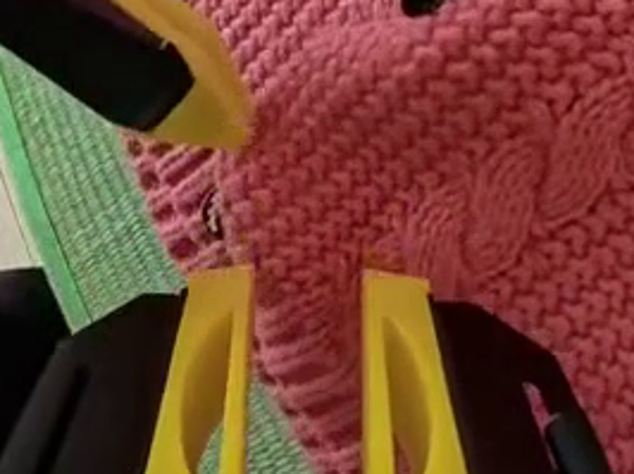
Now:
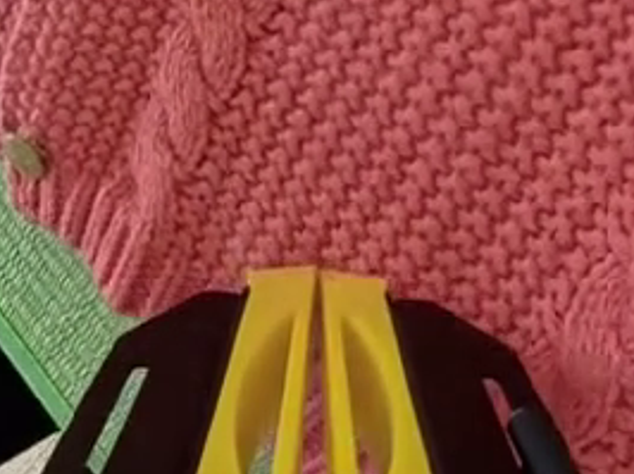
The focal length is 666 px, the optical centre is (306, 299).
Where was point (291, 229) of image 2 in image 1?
out of view
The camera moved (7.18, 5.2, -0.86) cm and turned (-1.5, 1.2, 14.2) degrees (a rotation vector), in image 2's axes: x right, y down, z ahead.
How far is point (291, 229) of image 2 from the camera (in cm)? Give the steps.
Match in image 1: out of view, so can't triangulate
Estimated depth ≈ 16.5 cm
